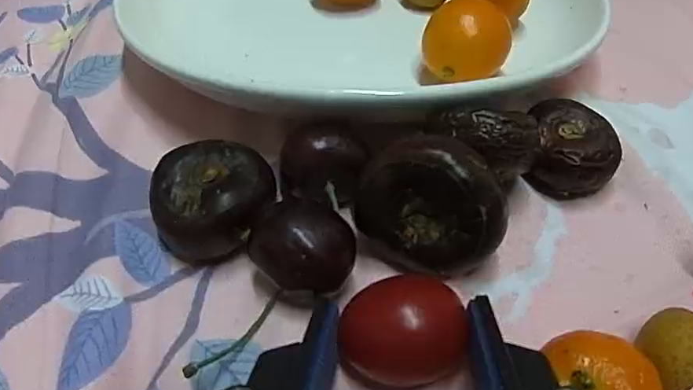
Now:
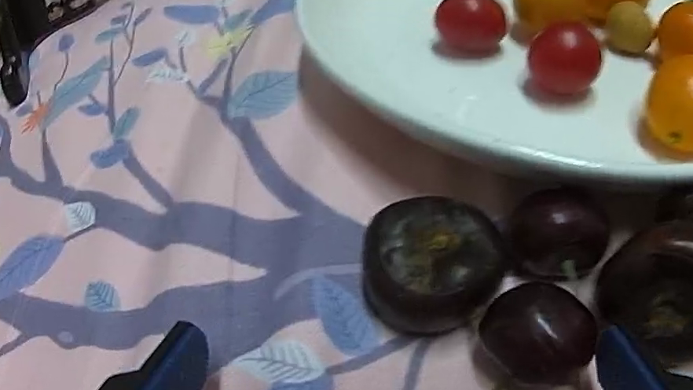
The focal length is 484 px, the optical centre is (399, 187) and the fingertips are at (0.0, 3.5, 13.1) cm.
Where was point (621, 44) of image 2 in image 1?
[417, 0]
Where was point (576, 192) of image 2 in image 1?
[339, 123]
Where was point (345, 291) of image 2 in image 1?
[142, 231]
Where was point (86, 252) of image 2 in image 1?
out of view
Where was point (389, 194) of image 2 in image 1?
[178, 144]
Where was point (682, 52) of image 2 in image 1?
out of view
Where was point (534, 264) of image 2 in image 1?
[301, 191]
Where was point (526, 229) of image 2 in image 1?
[287, 158]
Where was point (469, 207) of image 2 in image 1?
[241, 146]
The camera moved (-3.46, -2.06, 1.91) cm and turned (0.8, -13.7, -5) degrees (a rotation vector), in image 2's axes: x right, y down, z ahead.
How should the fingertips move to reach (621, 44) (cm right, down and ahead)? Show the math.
Same point in image 1: (417, 0)
Lens distortion: too large to triangulate
Depth by eye ≈ 21.1 cm
Right of the camera ≈ 10.8 cm
Down from the camera ≈ -6.9 cm
Offset = (right, down, depth) − fingertips = (10.8, -6.9, 21.1) − (0.0, 3.5, 13.1) = (10.8, -10.4, 8.0) cm
Is that point where the fingertips would close? no
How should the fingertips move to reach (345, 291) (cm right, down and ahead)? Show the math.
Same point in image 1: (142, 231)
Lens distortion: large, but it mostly cancels out here
Without the rotation = (142, 231) rotated by (-0.8, 13.7, 5) degrees = (273, 218)
Disparity in y = 218 − 291 = -73 px
Pixels from centre = 218 − 187 = 31 px
Depth = (focal length × move down − pixels from centre × move ahead) / disparity = (484 × (-2.06) − 31 × 1.91) / (-73) = (-997.04 − 59.21) / (-73) = -1056.25 / (-73) = 14.5 cm
Right of the camera = (x − centre x) × depth / focal length = (345 − 399) × 14.5 / 484 = -1.6 cm
Down from the camera = (y − centre y) × depth / focal length = (291 − 187) × 14.5 / 484 = 3.1 cm
Offset = (right, down, depth) − fingertips = (-1.6, 3.1, 14.5) − (0.0, 3.5, 13.1) = (-1.6, -0.4, 1.4) cm
Is that point where the fingertips would close? maybe
